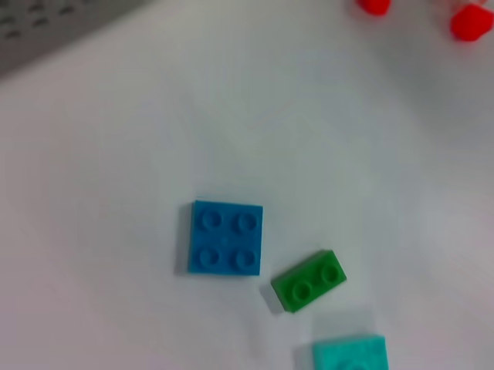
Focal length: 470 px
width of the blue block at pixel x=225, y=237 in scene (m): 0.032
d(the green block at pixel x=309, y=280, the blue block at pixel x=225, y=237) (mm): 43
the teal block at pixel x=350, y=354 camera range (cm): 21.8
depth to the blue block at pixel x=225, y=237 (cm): 20.6
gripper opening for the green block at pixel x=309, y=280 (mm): 17
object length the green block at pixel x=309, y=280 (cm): 3.2
